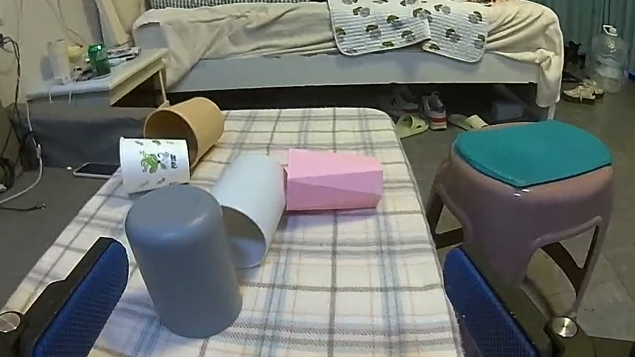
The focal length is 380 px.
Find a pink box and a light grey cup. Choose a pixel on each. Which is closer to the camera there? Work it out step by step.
Pink box: at (331, 187), depth ≈ 36.4 cm
Light grey cup: at (253, 205), depth ≈ 30.9 cm
Comparison: 30.9 < 36.4
Closer to the camera: light grey cup
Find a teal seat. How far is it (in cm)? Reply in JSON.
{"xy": [528, 175], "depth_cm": 48.4}
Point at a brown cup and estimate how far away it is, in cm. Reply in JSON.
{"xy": [185, 122], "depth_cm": 48.9}
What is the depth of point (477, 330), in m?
0.080
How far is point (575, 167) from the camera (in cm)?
48.2
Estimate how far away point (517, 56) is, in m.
1.418
